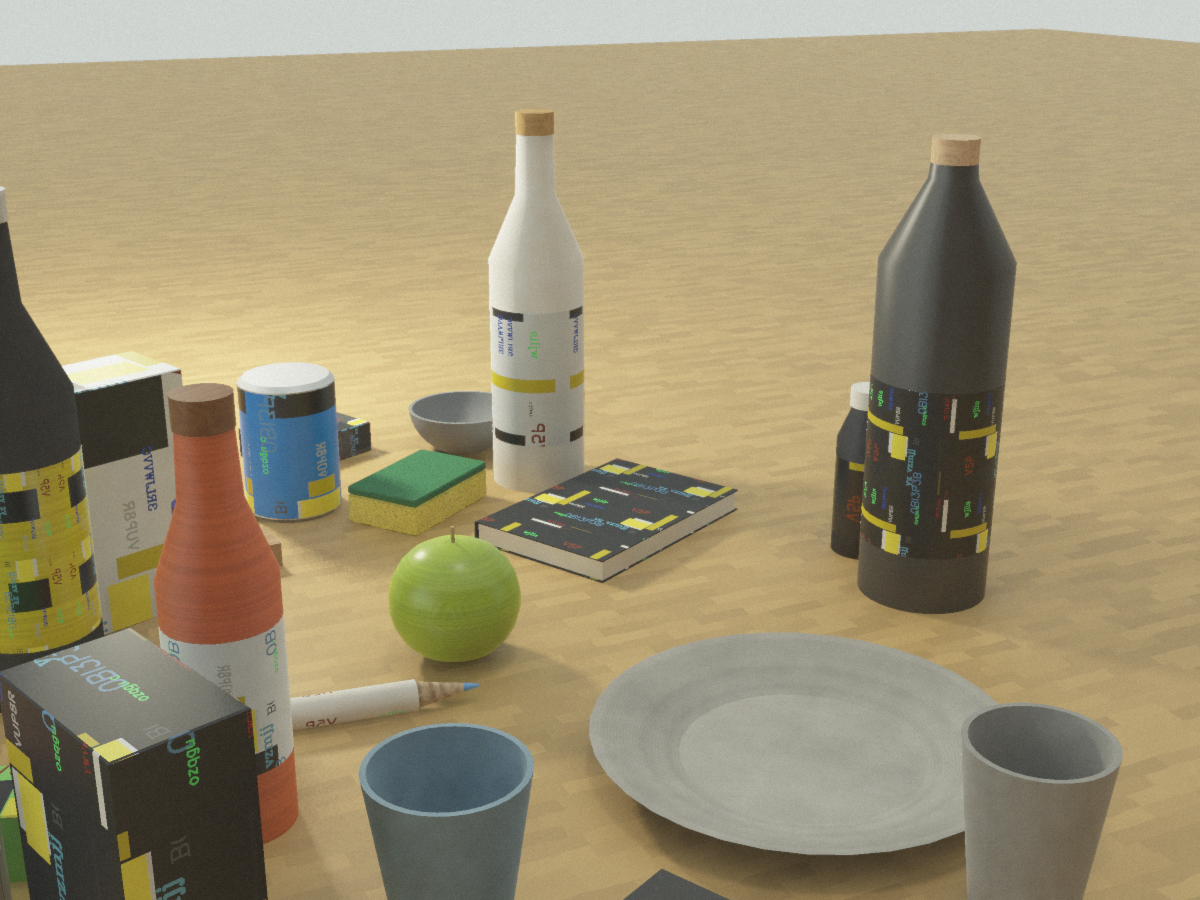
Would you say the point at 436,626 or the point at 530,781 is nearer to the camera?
the point at 530,781

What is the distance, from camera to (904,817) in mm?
758

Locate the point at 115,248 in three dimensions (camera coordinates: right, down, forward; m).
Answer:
(-0.690, -0.287, 2.117)

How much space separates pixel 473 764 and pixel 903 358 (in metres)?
0.41

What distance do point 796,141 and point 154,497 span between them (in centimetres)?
240.1

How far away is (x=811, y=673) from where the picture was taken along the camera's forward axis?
0.90m

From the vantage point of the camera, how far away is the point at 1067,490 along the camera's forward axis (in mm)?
1218

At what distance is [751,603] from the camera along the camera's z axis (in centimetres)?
101.5

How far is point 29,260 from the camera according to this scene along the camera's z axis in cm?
204.1

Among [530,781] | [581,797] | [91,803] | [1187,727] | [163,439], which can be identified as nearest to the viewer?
[91,803]

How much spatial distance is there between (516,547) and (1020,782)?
20.38 inches

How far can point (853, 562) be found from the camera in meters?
1.08

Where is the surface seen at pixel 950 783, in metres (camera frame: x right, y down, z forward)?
(0.185, 0.176, 0.787)

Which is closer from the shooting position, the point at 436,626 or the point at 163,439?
the point at 436,626

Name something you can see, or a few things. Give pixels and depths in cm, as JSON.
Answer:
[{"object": "can", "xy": [290, 441], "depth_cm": 112.5}]

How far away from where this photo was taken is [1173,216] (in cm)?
235.7

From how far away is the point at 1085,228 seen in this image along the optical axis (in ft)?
7.43

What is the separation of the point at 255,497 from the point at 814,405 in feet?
1.83
